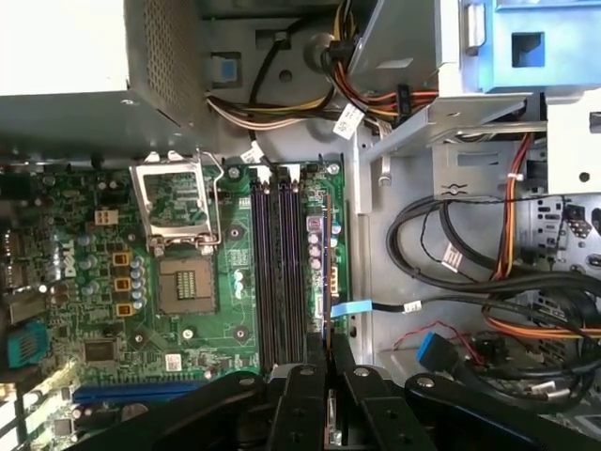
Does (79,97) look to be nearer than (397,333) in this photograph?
Yes

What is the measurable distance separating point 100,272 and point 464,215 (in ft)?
0.91

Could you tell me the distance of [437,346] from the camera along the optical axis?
24.4 cm

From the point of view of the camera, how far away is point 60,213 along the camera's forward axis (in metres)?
0.27

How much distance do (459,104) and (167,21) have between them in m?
0.14

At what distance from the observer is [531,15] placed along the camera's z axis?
0.12 metres

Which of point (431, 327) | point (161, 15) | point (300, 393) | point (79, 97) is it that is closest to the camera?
point (300, 393)

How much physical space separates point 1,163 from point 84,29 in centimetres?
18.3

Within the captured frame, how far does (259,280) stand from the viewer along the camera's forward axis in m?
0.27

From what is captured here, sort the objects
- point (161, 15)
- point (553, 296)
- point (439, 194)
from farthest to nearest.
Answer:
point (553, 296) > point (439, 194) > point (161, 15)

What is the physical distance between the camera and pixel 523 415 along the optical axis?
3.47 inches

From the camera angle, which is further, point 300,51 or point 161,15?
point 300,51

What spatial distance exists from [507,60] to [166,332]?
261 mm

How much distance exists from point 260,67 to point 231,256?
14.1 cm

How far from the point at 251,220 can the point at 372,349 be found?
0.460 ft

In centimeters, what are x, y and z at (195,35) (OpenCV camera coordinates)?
(-6.5, -11.9, 22.5)

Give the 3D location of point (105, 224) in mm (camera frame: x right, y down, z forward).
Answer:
(-137, -4, 257)

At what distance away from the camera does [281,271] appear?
26.7cm

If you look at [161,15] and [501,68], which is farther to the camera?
[161,15]

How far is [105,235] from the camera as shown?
26.6 cm

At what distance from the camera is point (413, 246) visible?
29.0 cm

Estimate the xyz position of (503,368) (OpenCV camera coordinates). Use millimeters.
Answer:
(127, 87, 230)

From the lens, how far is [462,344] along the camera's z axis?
0.29 meters
